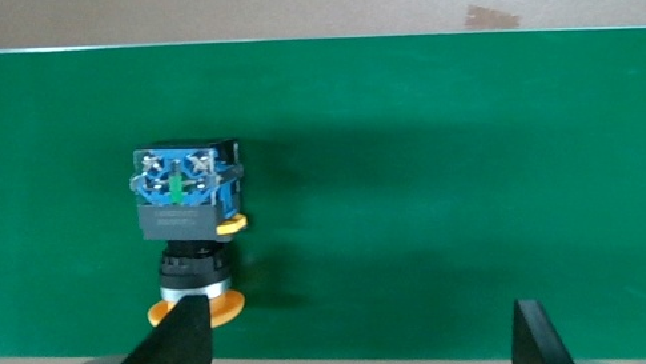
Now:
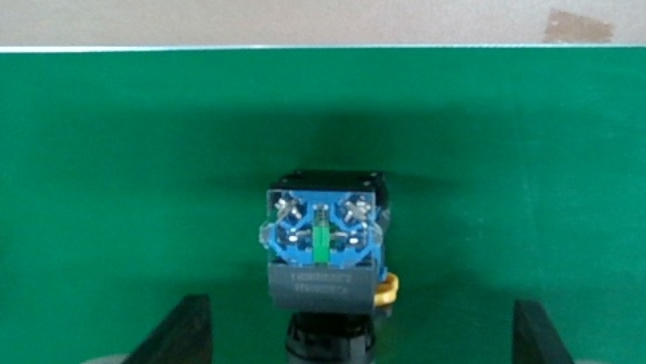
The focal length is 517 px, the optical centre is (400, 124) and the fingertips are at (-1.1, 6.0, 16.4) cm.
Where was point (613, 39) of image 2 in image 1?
[519, 27]
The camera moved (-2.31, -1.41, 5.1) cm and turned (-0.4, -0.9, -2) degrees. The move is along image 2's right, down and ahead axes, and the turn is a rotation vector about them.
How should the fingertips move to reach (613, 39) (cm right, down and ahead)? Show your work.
Same point in image 1: (519, 27)
Lens distortion: small
Without the rotation = (519, 27) rotated by (0.4, 0.9, 2) degrees = (531, 27)
Parallax in x = 531 - 613 = -82 px
Pixels from centre = 531 - 400 = 131 px
Depth = (focal length * move right - pixels from centre * move ahead) / parallax = (517 * (-2.31) - 131 * 5.1) / (-82) = (-1194.27 - 668.1) / (-82) = -1862.37 / (-82) = 22.7 cm
Right of the camera = (x - centre x) * depth / focal length = (613 - 400) * 22.7 / 517 = 9.4 cm
Down from the camera = (y - centre y) * depth / focal length = (39 - 124) * 22.7 / 517 = -3.7 cm
Offset = (right, down, depth) - fingertips = (9.4, -3.7, 22.7) - (-1.1, 6.0, 16.4) = (10.5, -9.7, 6.3) cm
Would the fingertips close on that exact spot? no
